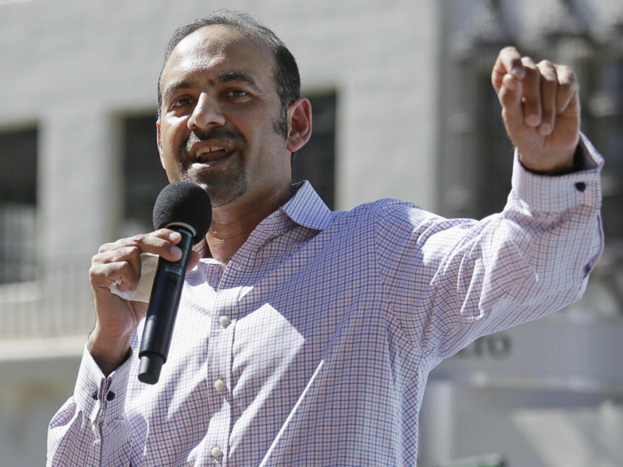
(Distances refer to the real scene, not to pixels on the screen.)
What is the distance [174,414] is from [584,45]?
11.4 meters

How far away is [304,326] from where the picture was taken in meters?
2.82

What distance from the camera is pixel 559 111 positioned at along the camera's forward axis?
2.30 meters

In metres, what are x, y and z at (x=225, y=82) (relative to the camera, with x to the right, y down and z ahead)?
(-0.20, -0.35, 3.07)

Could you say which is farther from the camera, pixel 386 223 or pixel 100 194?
pixel 100 194

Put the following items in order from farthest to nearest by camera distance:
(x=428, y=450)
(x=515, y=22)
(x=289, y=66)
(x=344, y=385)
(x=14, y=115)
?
1. (x=14, y=115)
2. (x=515, y=22)
3. (x=428, y=450)
4. (x=289, y=66)
5. (x=344, y=385)

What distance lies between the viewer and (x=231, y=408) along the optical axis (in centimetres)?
280

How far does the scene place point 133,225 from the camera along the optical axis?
16251mm

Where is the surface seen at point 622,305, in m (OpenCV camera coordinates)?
(3.08, 0.71, 13.27)

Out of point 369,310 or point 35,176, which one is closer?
point 369,310

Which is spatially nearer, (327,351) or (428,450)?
(327,351)

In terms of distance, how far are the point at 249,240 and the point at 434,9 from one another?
38.6ft

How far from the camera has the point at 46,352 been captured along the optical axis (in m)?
14.6

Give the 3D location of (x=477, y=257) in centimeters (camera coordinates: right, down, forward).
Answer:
(33, 5, 262)

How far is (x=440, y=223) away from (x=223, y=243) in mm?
594

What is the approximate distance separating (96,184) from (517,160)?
14.0m

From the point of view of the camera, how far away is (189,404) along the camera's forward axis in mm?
2877

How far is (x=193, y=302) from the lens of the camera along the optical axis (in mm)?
3061

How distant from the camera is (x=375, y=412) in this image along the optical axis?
8.93ft

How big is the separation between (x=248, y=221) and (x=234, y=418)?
54cm

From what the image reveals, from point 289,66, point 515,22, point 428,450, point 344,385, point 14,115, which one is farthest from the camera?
point 14,115

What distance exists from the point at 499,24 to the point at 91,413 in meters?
11.7

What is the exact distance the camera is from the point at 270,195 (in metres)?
3.14
